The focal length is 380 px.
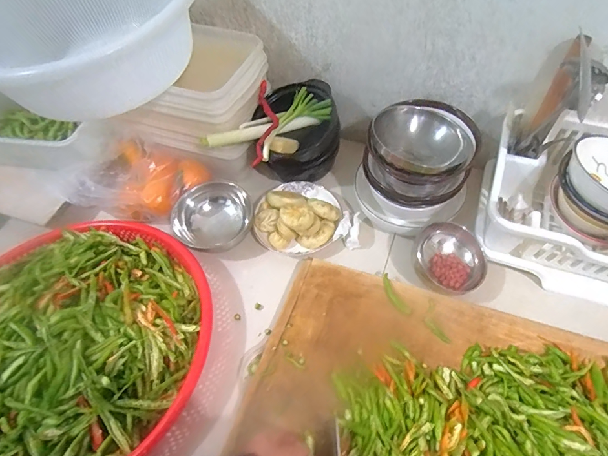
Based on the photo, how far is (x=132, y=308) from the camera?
65.6 cm

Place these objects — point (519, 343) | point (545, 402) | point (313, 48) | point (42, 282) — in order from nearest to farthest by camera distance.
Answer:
1. point (545, 402)
2. point (519, 343)
3. point (42, 282)
4. point (313, 48)

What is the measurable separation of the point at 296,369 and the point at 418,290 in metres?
0.253

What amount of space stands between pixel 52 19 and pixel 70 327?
0.668 metres

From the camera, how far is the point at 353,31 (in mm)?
709

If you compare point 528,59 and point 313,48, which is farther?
point 313,48

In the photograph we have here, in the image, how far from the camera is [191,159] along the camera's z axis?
2.733ft

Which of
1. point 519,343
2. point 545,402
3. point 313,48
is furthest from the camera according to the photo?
point 313,48

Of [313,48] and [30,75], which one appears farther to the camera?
[313,48]

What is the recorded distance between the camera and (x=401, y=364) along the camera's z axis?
0.587m

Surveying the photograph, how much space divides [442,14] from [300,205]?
1.358ft

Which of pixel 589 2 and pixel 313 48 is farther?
pixel 313 48

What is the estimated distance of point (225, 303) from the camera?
0.725m

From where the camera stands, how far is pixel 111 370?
0.597m

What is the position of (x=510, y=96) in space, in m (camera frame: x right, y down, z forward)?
(0.390, -0.248, 0.685)

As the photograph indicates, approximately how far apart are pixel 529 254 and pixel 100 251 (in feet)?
2.581

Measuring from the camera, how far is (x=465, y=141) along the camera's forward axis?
631 mm

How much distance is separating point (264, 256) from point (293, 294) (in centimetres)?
11.4

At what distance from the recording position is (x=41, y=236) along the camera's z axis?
799 millimetres

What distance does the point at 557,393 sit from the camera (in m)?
0.518

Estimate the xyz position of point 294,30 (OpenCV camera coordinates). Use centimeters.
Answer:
(-1.6, -39.0, 74.9)

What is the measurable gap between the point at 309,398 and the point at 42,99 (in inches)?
23.69

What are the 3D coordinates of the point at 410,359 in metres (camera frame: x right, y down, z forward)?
(0.171, 0.210, 0.591)
